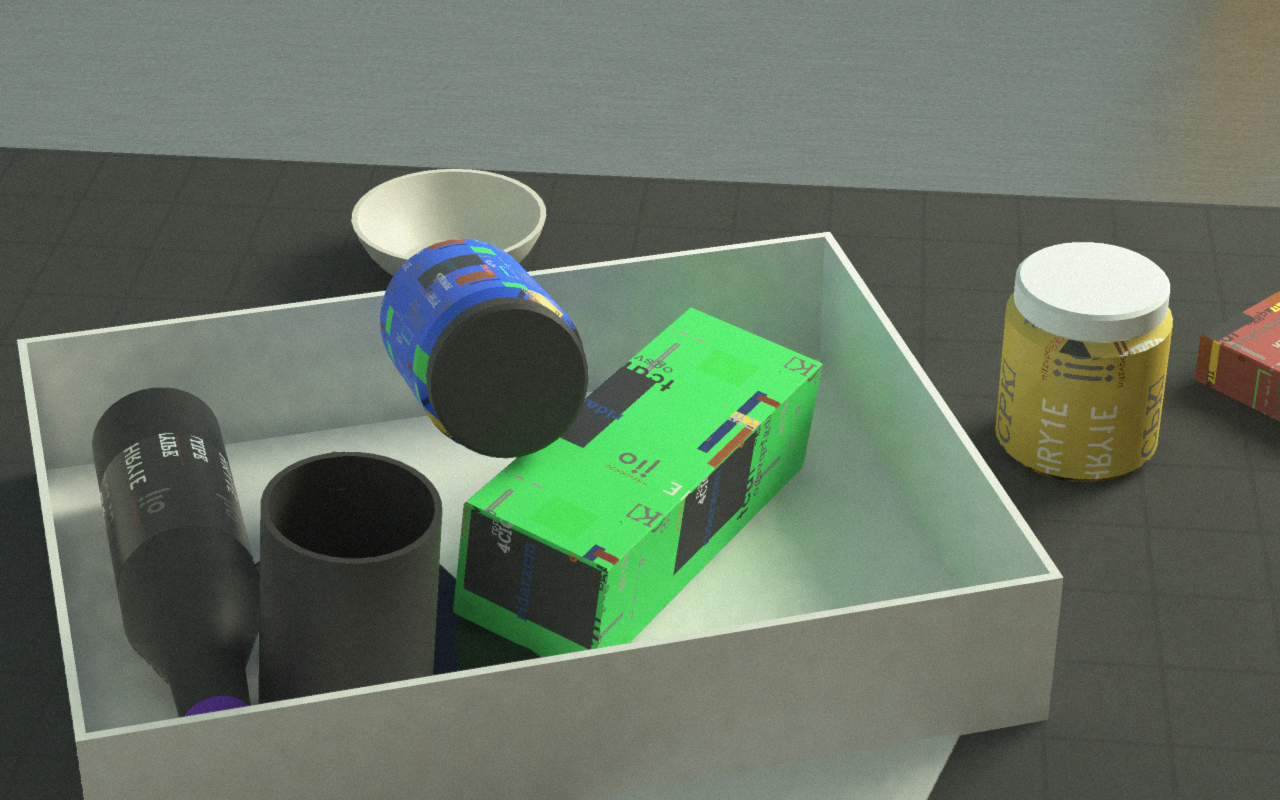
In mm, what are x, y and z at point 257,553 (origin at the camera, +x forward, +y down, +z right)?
(1237, 71, -176)

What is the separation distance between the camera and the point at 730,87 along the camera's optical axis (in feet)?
11.36

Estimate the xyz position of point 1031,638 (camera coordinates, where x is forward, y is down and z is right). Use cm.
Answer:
(111.5, 9.9, 16.2)

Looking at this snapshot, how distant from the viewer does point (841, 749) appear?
3.675 ft

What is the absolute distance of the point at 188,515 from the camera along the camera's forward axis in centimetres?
115.9

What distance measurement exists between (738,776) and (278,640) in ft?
0.65

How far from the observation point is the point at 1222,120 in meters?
3.39

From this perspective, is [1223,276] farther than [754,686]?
Yes

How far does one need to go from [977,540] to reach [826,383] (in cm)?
19.7

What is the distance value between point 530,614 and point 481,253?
17.4cm

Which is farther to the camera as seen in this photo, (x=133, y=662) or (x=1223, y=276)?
(x=1223, y=276)

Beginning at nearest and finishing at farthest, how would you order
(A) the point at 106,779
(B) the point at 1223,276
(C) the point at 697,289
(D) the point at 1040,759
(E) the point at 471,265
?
(A) the point at 106,779 → (D) the point at 1040,759 → (E) the point at 471,265 → (C) the point at 697,289 → (B) the point at 1223,276

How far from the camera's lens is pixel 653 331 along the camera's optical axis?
1.34 meters

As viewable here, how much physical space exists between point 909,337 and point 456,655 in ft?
1.17

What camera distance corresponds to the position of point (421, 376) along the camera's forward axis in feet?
3.81

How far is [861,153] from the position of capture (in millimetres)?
3308

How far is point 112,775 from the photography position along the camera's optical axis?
3.368 ft
